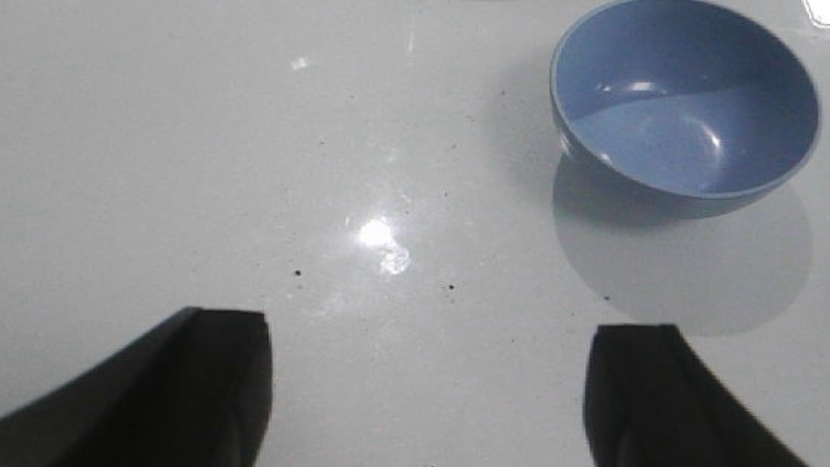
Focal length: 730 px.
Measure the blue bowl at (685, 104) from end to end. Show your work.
Real size ≈ 13.1 cm
Opposite edges: (556, 53), (807, 156)
Apparent size = √((807 − 556)² + (156 − 53)²) = 271 px
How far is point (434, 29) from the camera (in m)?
0.470
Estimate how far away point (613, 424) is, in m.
0.098
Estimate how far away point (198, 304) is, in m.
0.361
